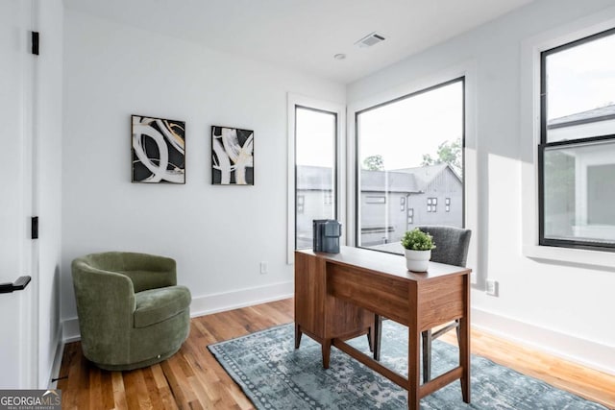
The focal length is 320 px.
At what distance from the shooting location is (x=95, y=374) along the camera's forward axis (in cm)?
222

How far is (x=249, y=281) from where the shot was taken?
12.4 feet

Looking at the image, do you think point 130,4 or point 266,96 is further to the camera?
point 266,96

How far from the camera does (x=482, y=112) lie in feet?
9.91

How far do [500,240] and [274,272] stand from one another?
246 cm

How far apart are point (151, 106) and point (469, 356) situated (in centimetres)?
336

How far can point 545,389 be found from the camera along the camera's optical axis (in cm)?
204

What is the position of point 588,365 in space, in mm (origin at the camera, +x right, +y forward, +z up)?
(2055, 2342, -1174)

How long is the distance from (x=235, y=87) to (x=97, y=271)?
240 centimetres

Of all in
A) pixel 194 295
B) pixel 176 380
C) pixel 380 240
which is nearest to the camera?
pixel 176 380

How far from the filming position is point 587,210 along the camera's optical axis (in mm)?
2436

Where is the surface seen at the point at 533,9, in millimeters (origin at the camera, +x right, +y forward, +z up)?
(1877, 2656, 1626)

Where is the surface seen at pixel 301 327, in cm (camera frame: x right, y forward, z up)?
(-5, 249, -96)

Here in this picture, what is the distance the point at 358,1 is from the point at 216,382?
310 cm

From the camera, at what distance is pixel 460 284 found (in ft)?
6.17

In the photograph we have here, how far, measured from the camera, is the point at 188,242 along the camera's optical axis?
132 inches

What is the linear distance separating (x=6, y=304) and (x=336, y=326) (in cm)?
180

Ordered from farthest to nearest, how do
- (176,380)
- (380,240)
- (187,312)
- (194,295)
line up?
(380,240) > (194,295) > (187,312) > (176,380)

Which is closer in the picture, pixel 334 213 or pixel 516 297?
pixel 516 297

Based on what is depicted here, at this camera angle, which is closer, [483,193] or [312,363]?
[312,363]

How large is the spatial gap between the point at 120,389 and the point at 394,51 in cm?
394

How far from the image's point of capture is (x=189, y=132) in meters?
3.35

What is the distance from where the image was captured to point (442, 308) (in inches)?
70.2
